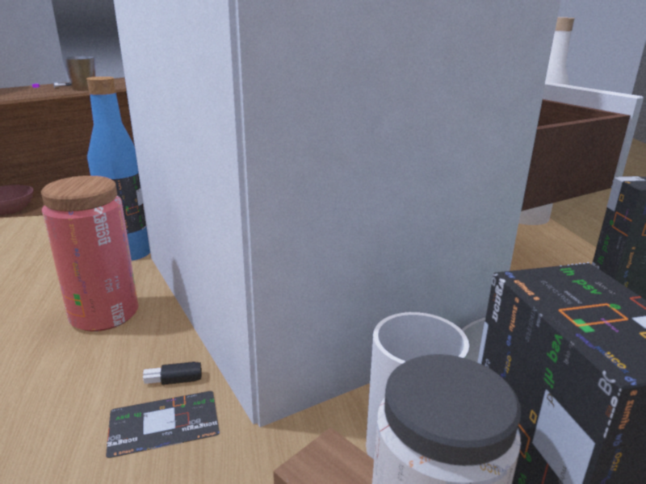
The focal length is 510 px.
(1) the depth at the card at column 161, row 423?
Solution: Approximately 42.1 cm.
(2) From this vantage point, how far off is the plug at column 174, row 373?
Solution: Approximately 45.9 cm.
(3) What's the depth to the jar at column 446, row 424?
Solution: Approximately 22.7 cm.
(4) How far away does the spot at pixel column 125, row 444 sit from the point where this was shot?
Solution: Approximately 40.1 cm.
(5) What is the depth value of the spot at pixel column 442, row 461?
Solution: Approximately 22.4 cm.
